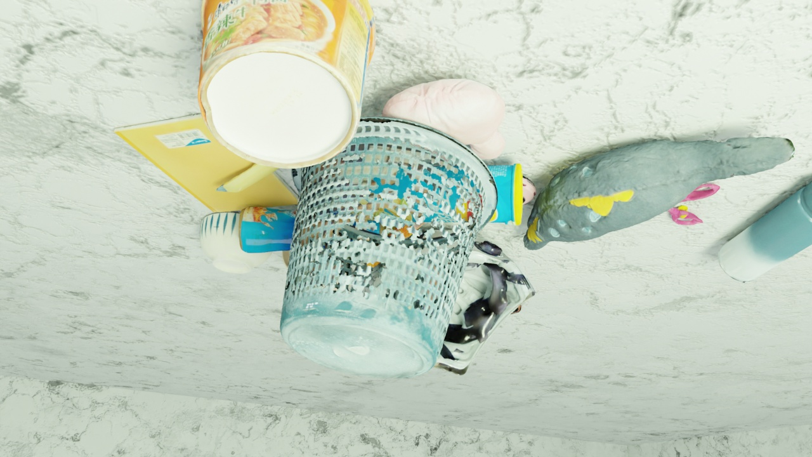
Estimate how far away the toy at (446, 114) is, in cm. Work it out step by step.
Edge pixels: (390, 98), (504, 148)
Real size ≈ 12.9 cm
Size in pixels = √((504 − 390)² + (148 − 98)²) = 124 px
Focal length ≈ 580 px
Depth = focal length × real size ÷ size in pixels = 580 × 12.9 ÷ 124 = 60.3 cm
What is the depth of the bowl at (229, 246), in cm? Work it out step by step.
Edge pixels: (207, 214), (250, 271)
Real size ≈ 11.0 cm
Size in pixels = √((250 − 207)² + (271 − 214)²) = 71 px
Depth = focal length × real size ÷ size in pixels = 580 × 11.0 ÷ 71 = 89.9 cm
